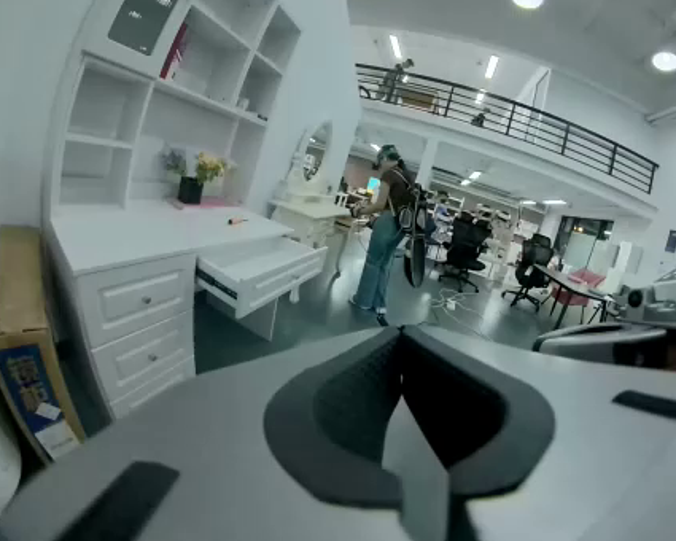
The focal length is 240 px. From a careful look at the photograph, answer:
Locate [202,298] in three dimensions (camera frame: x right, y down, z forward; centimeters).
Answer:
(-100.7, 23.2, 179.5)

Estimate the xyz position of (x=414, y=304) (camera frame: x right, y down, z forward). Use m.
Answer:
(0.842, 0.408, 2.648)

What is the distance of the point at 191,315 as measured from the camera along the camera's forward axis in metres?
0.896

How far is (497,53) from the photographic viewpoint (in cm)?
316.3

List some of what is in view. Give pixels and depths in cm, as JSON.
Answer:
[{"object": "drawer", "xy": [263, 272], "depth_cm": 84.1}]

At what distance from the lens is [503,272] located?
13.319 ft

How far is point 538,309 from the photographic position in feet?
9.886

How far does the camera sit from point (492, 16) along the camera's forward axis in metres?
2.219

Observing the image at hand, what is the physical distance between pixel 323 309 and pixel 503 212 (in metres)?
3.966

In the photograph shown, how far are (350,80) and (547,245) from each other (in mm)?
3557

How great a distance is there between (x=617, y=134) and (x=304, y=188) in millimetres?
6408

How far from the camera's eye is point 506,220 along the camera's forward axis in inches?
148.08

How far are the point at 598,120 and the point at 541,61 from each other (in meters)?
1.899

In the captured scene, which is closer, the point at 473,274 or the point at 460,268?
the point at 460,268

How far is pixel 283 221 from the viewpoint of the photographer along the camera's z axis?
1.977m

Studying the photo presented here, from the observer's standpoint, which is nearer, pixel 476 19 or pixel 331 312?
pixel 331 312

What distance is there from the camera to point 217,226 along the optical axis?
3.416ft

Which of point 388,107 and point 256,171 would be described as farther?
point 388,107
